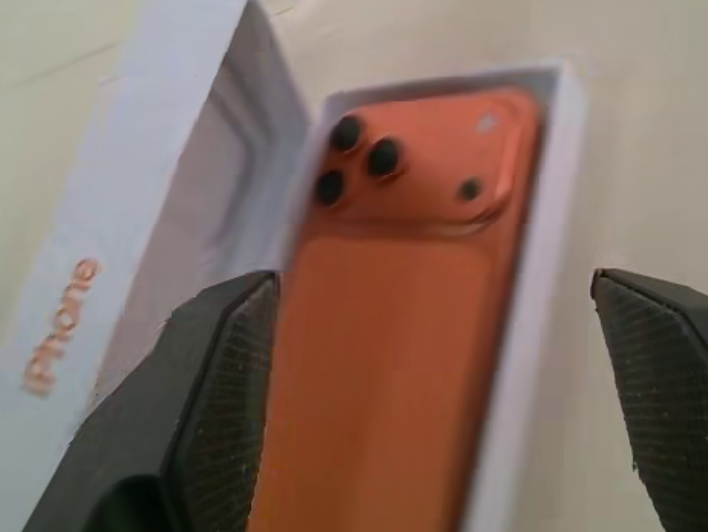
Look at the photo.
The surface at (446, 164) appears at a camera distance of eighteen centimetres.
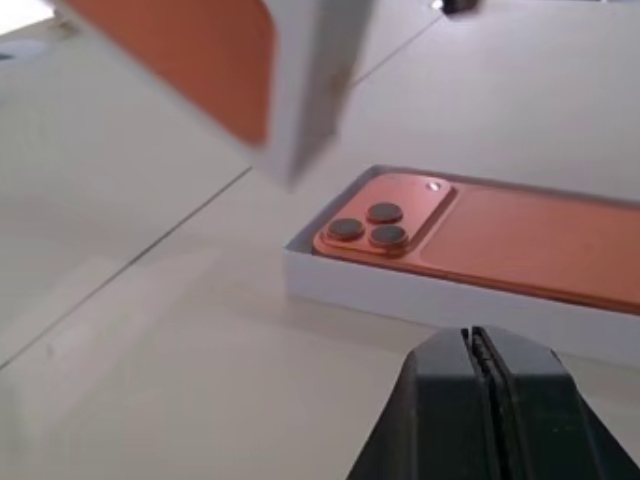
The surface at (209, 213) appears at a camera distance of thirty-nine centimetres.
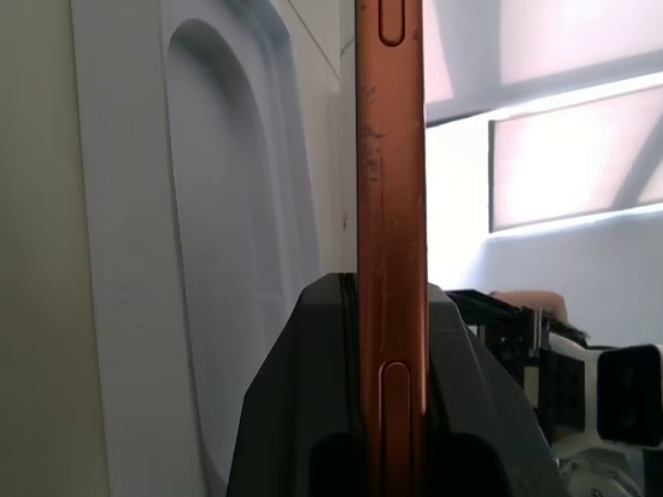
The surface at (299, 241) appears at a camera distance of twenty-three centimetres.
